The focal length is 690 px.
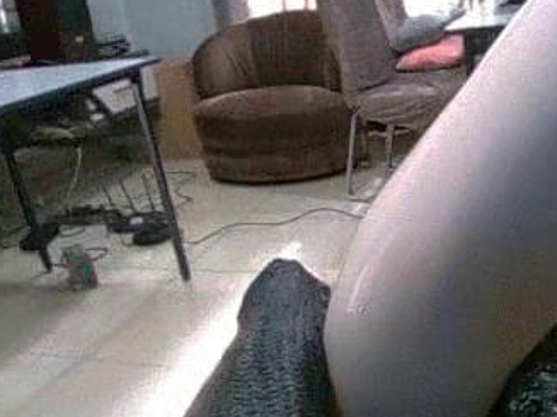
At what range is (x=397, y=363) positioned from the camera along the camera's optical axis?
2.66 inches

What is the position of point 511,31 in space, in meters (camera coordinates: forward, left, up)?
(0.068, -0.023, 0.017)

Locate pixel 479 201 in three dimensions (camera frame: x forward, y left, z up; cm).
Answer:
(6.3, -1.9, 0.1)

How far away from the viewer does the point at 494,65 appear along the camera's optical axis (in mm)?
67

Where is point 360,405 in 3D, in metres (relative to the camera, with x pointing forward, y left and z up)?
(0.071, -0.009, -0.021)

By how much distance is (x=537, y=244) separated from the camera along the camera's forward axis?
61mm

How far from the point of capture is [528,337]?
6.4cm

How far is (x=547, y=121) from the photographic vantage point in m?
0.060

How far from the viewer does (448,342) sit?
0.065 metres

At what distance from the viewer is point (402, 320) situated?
66 millimetres

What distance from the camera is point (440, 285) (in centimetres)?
6.4

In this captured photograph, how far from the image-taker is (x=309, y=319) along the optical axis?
8.0 cm
